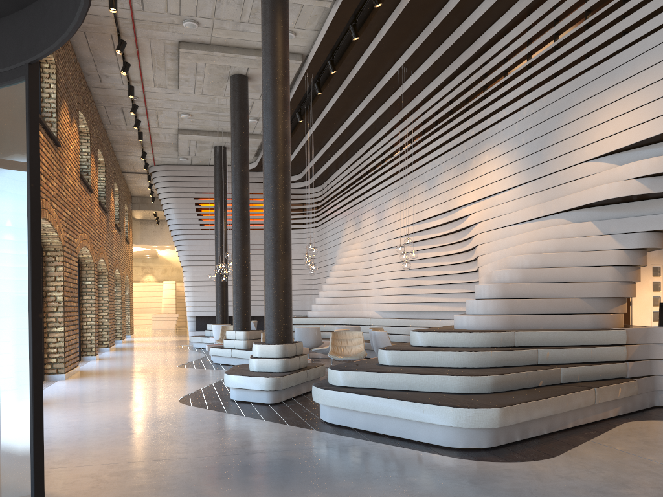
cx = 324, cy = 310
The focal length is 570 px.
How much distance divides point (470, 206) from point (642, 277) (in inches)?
110

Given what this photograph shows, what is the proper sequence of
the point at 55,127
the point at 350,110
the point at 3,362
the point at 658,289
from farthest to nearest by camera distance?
the point at 350,110
the point at 55,127
the point at 658,289
the point at 3,362

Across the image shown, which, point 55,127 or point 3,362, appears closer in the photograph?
point 3,362

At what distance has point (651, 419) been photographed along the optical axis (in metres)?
5.85

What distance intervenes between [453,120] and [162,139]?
9688 millimetres

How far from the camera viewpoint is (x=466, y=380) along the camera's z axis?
5210 mm

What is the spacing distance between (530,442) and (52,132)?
854 centimetres

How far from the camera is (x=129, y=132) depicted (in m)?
16.1

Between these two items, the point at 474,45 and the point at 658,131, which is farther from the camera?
the point at 474,45

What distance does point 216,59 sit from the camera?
11.1 m

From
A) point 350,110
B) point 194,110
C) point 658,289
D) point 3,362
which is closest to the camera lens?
point 3,362

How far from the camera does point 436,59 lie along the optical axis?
9792 millimetres

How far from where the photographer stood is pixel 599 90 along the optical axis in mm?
6518

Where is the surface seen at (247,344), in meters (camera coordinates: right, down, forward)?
(-1.57, 0.69, 11.53)

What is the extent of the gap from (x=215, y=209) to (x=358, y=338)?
28.9 ft

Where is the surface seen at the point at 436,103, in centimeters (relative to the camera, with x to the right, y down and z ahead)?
(212, -393, 1083)

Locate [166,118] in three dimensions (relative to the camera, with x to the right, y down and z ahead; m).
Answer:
(-4.14, -4.99, 14.88)

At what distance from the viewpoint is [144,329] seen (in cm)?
3262

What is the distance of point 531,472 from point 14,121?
3905 mm

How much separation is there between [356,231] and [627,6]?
964 centimetres

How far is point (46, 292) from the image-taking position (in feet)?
31.4

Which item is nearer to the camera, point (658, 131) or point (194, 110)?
point (658, 131)

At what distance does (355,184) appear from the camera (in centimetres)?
1556
